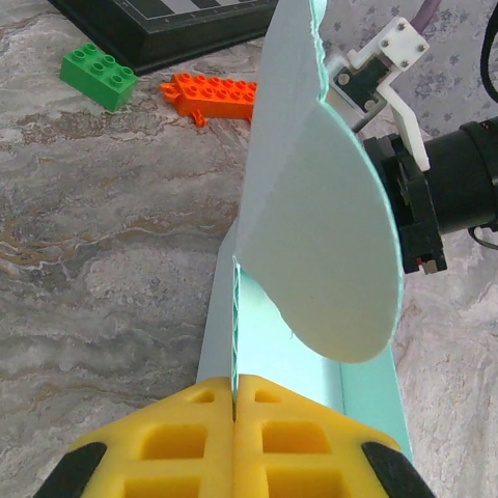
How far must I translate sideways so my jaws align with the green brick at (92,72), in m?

left by 0.103 m

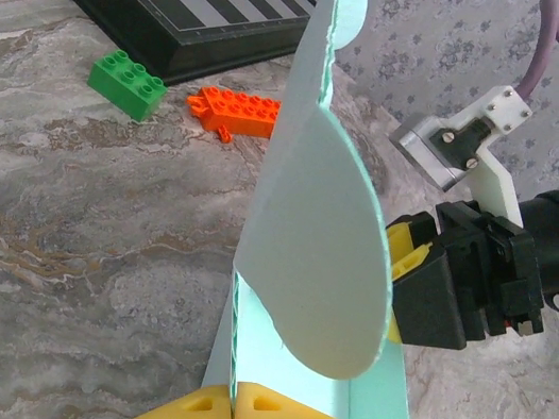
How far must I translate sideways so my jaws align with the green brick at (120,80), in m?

left by 0.079 m

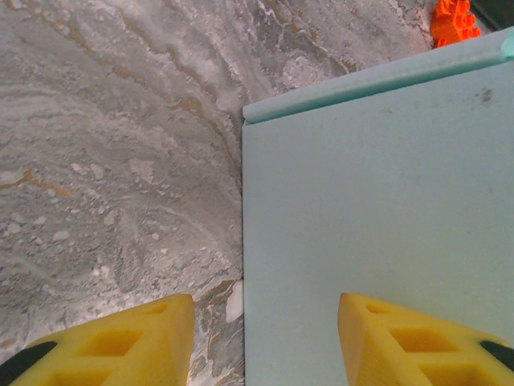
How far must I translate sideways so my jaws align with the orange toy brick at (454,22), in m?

right by 0.156 m

